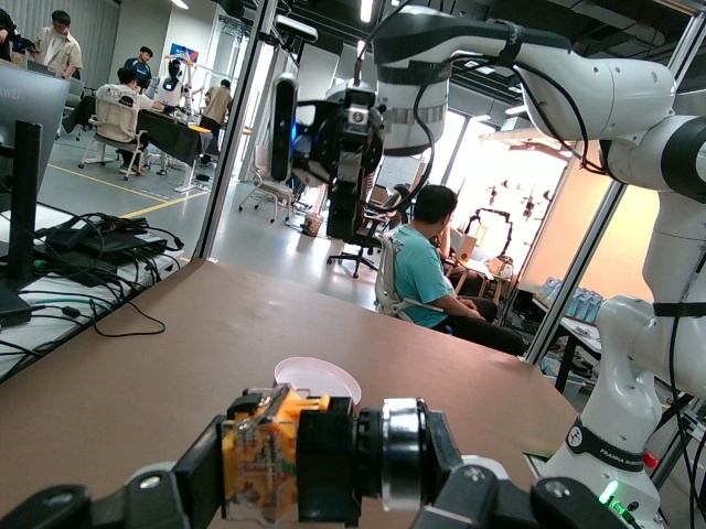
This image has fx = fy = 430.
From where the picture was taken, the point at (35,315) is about 824 millimetres away.
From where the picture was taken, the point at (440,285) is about 2197 millimetres away.
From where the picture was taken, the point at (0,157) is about 898 millimetres away.
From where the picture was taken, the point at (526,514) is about 102 millimetres away.
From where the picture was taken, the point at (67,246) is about 1026 millimetres away.
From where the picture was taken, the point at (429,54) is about 484 millimetres away.
